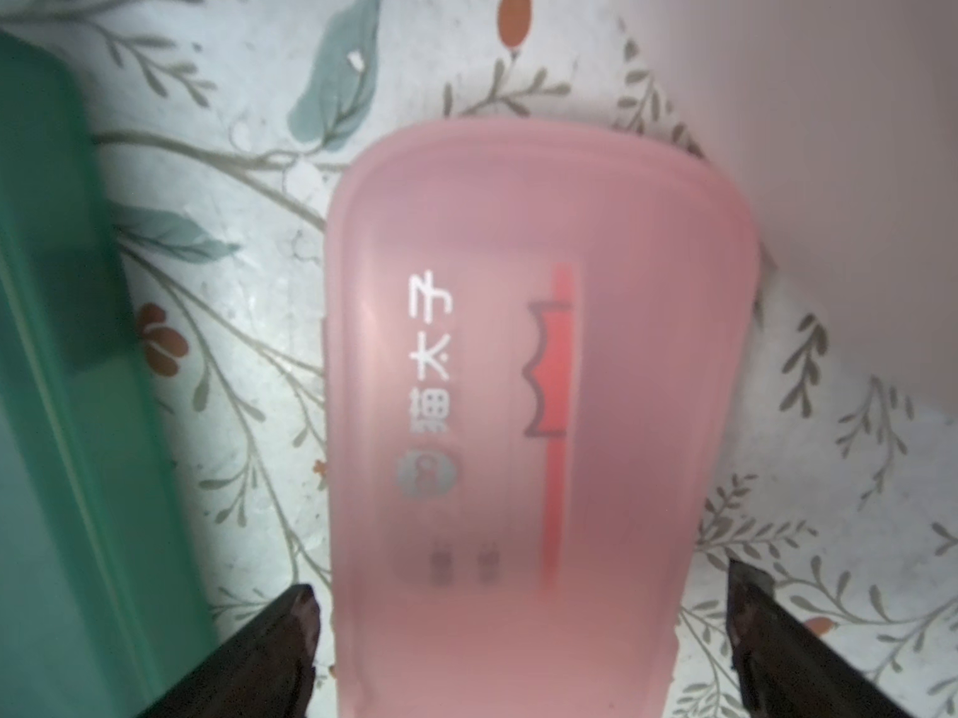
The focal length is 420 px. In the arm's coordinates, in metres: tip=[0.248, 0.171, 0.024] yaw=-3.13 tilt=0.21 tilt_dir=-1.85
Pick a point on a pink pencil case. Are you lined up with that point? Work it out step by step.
Pink pencil case: at (525, 303)
Going straight down, the gripper lands at: (525, 611)
Gap right in the image: about 0.000 m
Gap up in the image: about 0.065 m
Image right, in the arm's axes = (cos(yaw), sin(yaw)) = (cos(-3.13), sin(-3.13)) = (-1.000, -0.012)
Image up, in the arm's axes = (-sin(yaw), cos(yaw)) = (0.012, -1.000)
Move = gap right * image right + gap up * image up = 0.000 * (-1.000, -0.012) + 0.065 * (0.012, -1.000) = (0.001, -0.065) m
Target = tip + move = (0.248, 0.171) + (0.001, -0.065) = (0.249, 0.106) m
Length of the move = sqrt(0.001^2 + (-0.065)^2) = 0.065 m
Lined up (within 0.02 m)? 0.065 >= 0.02, so no
